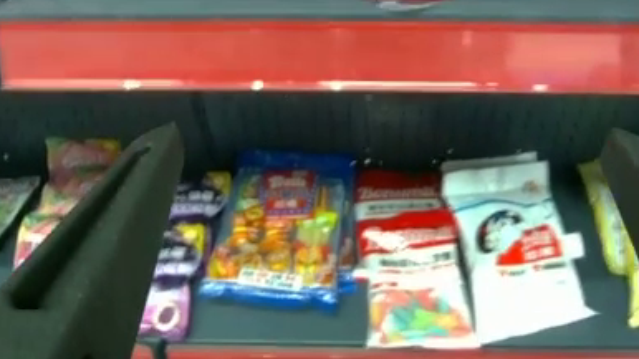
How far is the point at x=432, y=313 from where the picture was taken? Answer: 61.2 cm
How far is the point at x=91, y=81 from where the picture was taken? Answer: 33.6 cm
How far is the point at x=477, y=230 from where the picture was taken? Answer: 65.1 cm
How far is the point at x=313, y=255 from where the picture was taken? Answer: 65.7 cm
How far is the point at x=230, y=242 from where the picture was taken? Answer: 67.8 cm
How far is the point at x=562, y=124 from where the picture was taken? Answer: 73.1 cm
